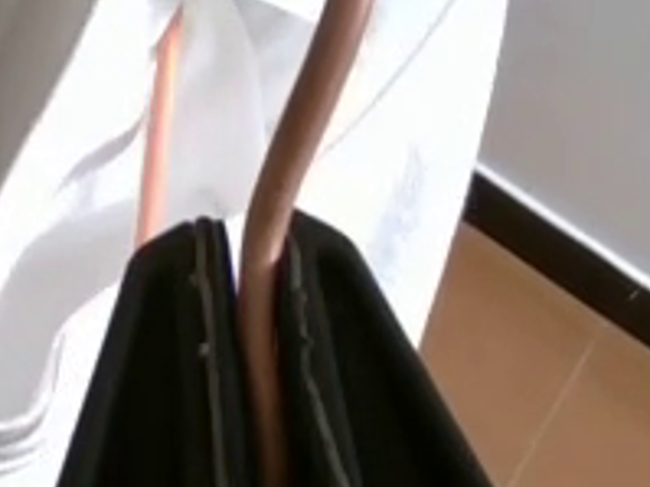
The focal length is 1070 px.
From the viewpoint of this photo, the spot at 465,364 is 1.54 meters away.
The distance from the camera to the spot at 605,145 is 1.55 meters.
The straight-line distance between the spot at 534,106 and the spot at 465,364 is 0.38 meters.
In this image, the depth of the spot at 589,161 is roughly 1.58 meters.
